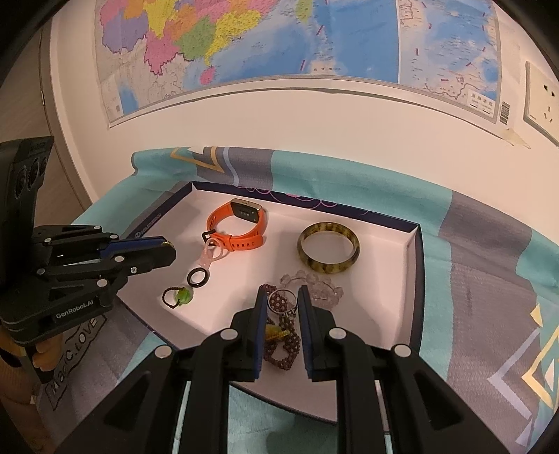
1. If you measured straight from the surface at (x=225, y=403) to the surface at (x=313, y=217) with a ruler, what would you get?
Roughly 204 millimeters in a straight line.
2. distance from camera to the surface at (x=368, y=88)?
Roughly 186 millimeters from the viewpoint.
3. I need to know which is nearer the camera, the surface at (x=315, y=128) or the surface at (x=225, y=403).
The surface at (x=225, y=403) is closer.
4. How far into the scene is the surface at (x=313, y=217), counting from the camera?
232 millimeters or so.
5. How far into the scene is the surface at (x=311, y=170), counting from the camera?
It's 276 millimeters away.
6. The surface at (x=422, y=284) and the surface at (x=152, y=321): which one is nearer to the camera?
The surface at (x=422, y=284), it seems.
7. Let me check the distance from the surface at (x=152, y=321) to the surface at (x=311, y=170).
My estimate is 260 millimeters.
